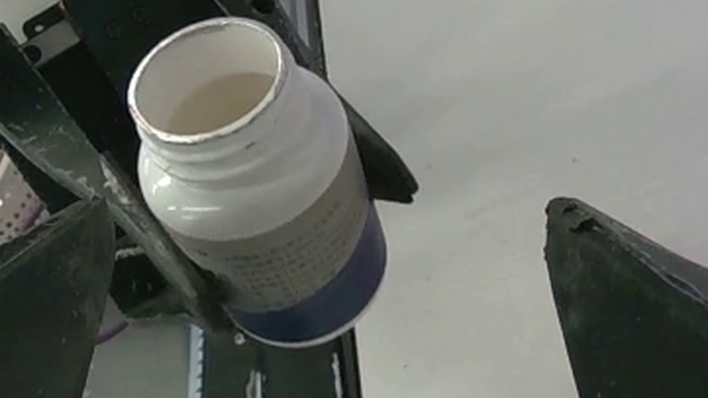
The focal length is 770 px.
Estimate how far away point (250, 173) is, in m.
0.153
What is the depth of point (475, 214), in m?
0.511
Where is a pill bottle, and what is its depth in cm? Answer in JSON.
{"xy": [248, 165], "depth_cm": 15.2}
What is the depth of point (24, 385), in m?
0.107
